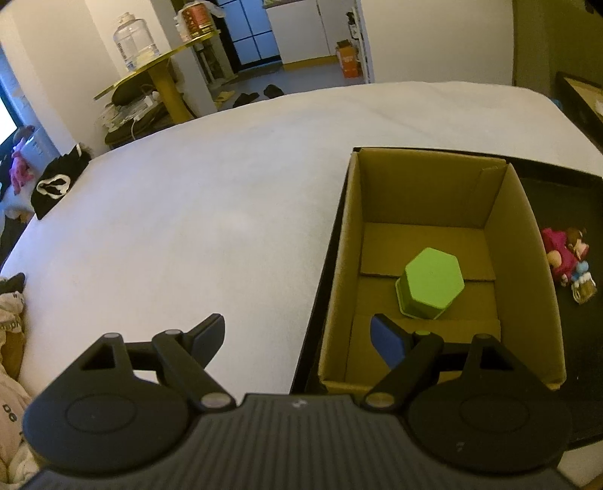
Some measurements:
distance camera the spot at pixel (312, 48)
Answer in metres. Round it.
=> About 2.13 metres.
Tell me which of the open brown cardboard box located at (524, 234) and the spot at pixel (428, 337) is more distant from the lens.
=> The open brown cardboard box located at (524, 234), I'd say.
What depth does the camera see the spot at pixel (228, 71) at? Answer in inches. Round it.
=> The depth is 106 inches.
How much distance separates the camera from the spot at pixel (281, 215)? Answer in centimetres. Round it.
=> I'd say 37 centimetres.
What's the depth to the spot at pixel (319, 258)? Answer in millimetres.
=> It's about 311 millimetres away.
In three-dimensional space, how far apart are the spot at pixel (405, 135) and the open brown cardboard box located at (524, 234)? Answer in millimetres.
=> Just about 313 millimetres.
